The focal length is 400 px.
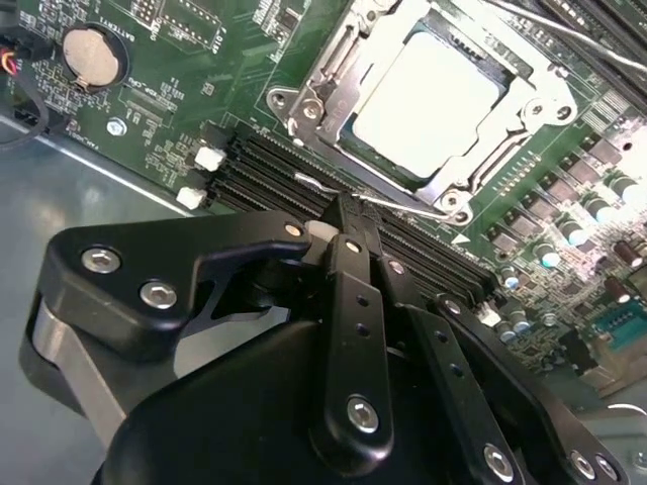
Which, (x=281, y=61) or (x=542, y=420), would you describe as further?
(x=281, y=61)

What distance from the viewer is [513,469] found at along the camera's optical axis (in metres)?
0.07

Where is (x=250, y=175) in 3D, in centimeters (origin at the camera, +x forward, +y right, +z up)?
(17.2, -3.1, 2.8)

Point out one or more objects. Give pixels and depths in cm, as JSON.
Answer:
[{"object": "cpu cover", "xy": [329, 76], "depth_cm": 14.4}, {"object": "thin silvery locking lever", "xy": [405, 206], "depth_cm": 17.8}]

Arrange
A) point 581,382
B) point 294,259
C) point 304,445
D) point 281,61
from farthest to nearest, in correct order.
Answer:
1. point 581,382
2. point 281,61
3. point 294,259
4. point 304,445

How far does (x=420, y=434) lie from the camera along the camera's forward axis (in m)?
0.07

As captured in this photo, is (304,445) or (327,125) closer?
(304,445)

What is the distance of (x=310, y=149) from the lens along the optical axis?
6.49 inches

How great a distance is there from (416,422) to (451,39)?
12.3 centimetres

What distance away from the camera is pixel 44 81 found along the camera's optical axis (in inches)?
6.18

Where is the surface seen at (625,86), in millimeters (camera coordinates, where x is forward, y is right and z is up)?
(143, 110, 56)

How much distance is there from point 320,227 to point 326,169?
0.157ft

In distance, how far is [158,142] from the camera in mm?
169

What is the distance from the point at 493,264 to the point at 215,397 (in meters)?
0.17

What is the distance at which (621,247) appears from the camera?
180 mm

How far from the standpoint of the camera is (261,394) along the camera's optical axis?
6.6 cm

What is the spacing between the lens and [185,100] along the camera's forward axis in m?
0.16
